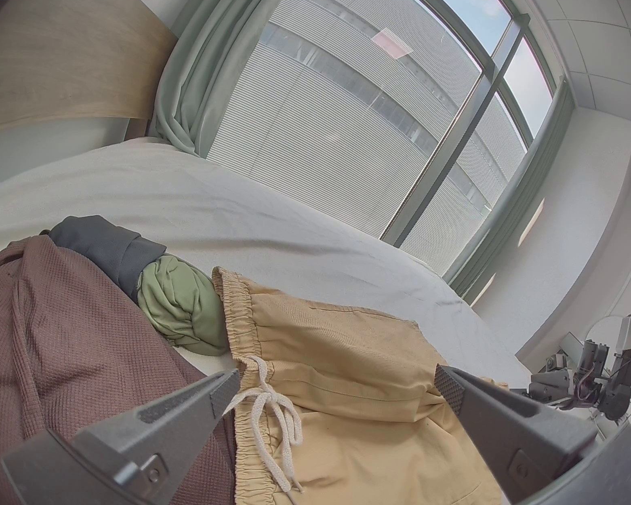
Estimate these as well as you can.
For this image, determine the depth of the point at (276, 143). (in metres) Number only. 1.074
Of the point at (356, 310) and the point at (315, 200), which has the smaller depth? point at (356, 310)
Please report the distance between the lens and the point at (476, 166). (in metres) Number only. 1.280
